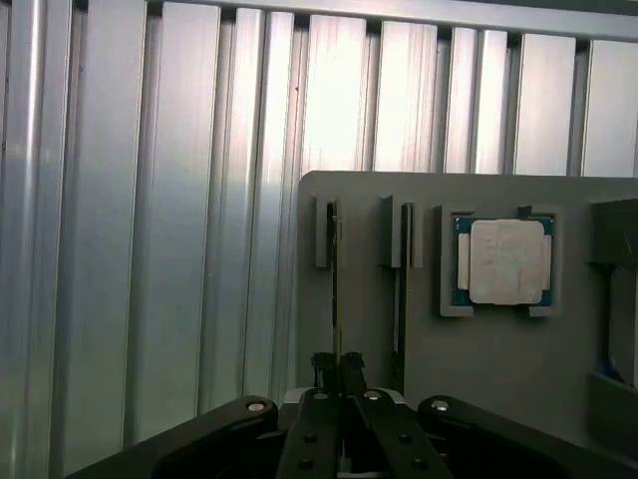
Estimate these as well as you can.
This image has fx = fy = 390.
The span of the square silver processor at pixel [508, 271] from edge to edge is 4 centimeters.
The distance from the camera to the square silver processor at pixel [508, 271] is 20 centimeters.
